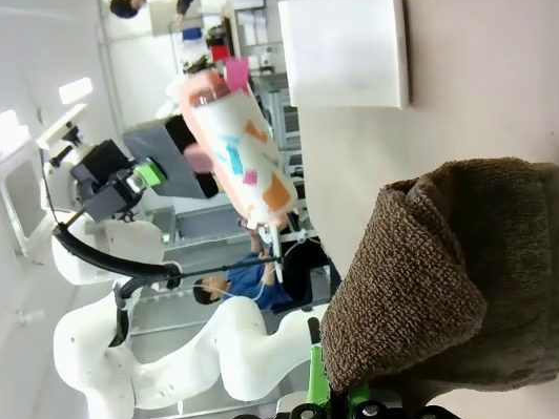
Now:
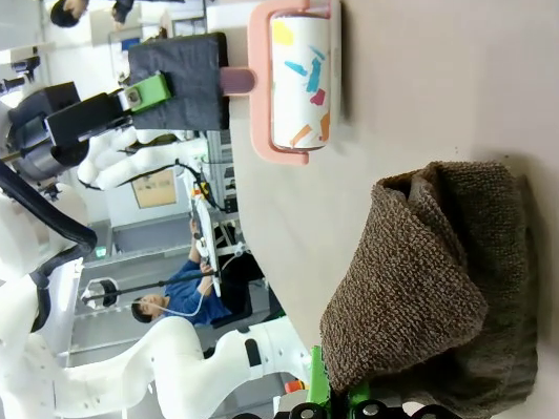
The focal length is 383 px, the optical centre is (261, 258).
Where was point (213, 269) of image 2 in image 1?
[276, 255]
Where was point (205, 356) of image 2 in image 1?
[268, 335]
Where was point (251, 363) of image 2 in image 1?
[313, 341]
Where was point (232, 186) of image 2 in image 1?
[297, 174]
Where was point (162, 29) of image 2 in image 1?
[224, 19]
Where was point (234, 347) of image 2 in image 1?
[297, 325]
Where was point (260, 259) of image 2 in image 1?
[326, 242]
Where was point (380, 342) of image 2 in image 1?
moved
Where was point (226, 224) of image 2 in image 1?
[290, 212]
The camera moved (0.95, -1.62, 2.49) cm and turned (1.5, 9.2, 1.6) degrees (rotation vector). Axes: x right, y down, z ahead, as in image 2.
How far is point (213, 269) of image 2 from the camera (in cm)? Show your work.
Match in image 1: (276, 255)
Lens distortion: small
With the camera's turn undone = (276, 255) rotated by (-1.5, -9.2, -1.6) degrees = (214, 266)
Shift in y = 266 - 269 = -3 px, too small to triangulate
Depth ≈ 233.5 cm
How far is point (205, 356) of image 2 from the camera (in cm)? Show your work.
Match in image 1: (268, 335)
Lens distortion: small
With the camera's turn undone = (268, 335) rotated by (-1.5, -9.2, -1.6) degrees = (208, 347)
Shift in y = 347 - 356 = -9 px, too small to triangulate
Depth ≈ 74.5 cm
